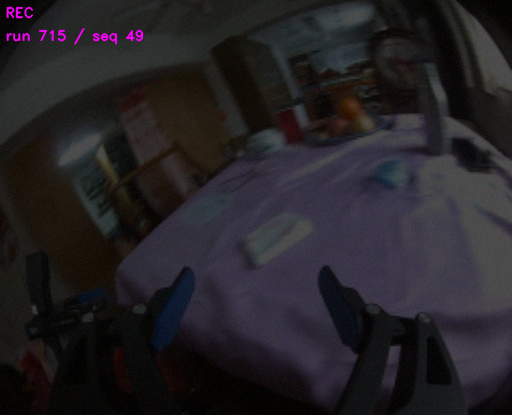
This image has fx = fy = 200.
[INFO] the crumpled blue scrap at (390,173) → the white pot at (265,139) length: 18.7 inches
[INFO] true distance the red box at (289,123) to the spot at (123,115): 68.9 inches
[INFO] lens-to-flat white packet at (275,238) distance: 11.1 inches
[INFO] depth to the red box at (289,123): 27.4 inches
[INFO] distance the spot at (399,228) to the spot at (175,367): 26.4 inches
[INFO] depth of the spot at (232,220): 15.3 inches
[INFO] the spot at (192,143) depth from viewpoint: 84.7 inches
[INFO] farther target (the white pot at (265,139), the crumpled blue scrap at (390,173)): the white pot
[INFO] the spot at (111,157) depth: 115.4 inches
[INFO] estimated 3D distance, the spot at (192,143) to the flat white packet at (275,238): 87.8 inches
